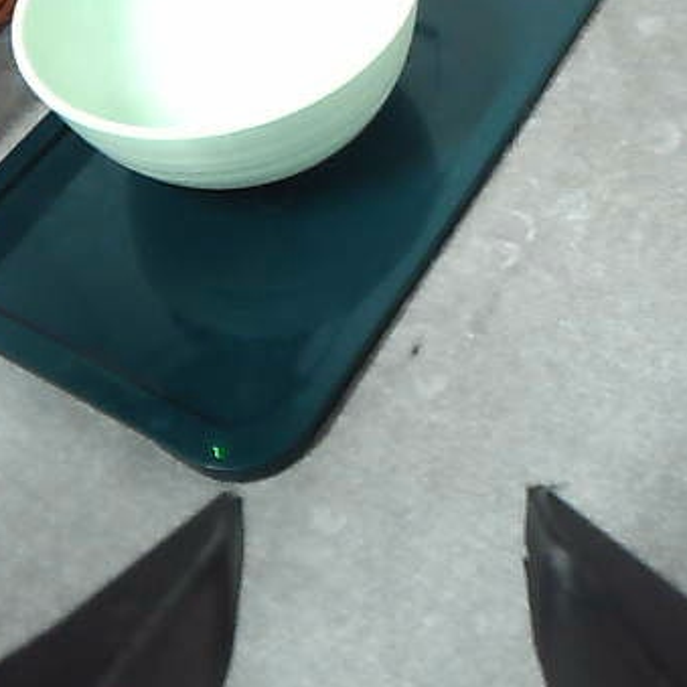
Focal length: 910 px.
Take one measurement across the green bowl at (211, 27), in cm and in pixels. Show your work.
Actual span ~ 12.8 cm
Edges: (13, 22), (414, 22)
Span in pixels = 414 - 13 = 401 px
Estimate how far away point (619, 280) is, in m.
0.29
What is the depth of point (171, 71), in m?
0.34
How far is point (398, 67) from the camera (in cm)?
29.7
